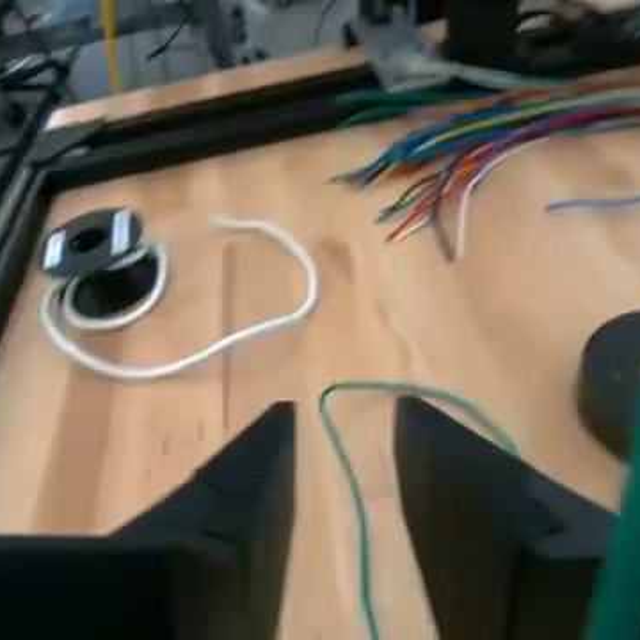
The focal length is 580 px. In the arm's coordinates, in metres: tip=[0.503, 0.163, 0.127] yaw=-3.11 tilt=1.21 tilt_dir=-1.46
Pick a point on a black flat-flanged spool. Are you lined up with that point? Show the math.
Black flat-flanged spool: pixel (89, 248)
Going straight down, the gripper lands: below the image
Error right in the image ≈ -0.159 m
Error up in the image ≈ 0.229 m
Image right, in the arm's axes = (cos(yaw), sin(yaw)) = (cos(-3.11), sin(-3.11)) = (-1.000, -0.032)
Image up, in the arm's axes = (-sin(yaw), cos(yaw)) = (0.032, -1.000)
Move = error right × image right + error up × image up = -0.159 × (-1.000, -0.032) + 0.229 × (0.032, -1.000) = (0.166, -0.224) m
New position = tip + move = (0.503, 0.163) + (0.166, -0.224) = (0.669, -0.061) m
Distance to move = √(0.166² + (-0.224)²) = 0.279 m
Lined up (within 0.02 m)? 0.279 ≥ 0.02, so no
